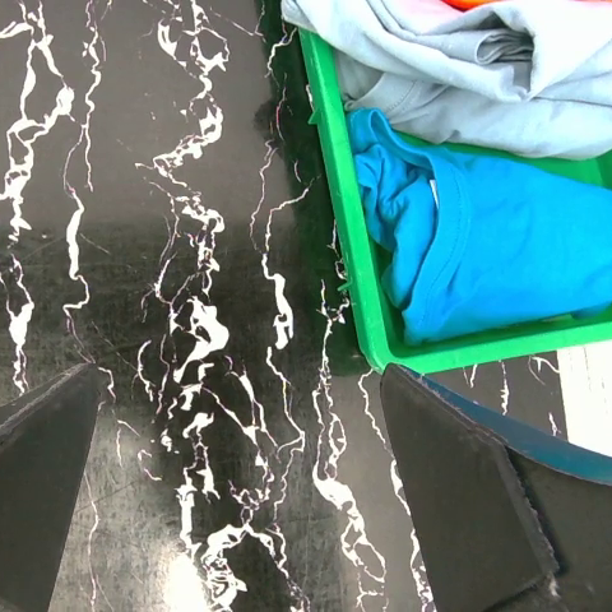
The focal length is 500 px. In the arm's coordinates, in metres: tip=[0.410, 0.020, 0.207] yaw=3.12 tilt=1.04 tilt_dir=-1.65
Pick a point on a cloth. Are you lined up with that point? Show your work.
Cloth: pixel (497, 242)
Going straight down, the gripper lands at: (213, 389)
Offset right in the image ≈ 0.183 m
Offset up in the image ≈ 0.093 m
Image right, in the arm's axes = (cos(yaw), sin(yaw)) = (cos(3.12), sin(3.12)) = (-1.000, 0.022)
Image up, in the arm's axes = (-sin(yaw), cos(yaw)) = (-0.022, -1.000)
Move = offset right × image right + offset up × image up = 0.183 × (-1.000, 0.022) + 0.093 × (-0.022, -1.000) = (-0.185, -0.089) m
Target = tip + move = (0.410, 0.020) + (-0.185, -0.089) = (0.225, -0.069) m
Length of the move = √((-0.185)² + (-0.089)²) = 0.205 m
Lined up (within 0.02 m)? 0.205 ≥ 0.02, so no
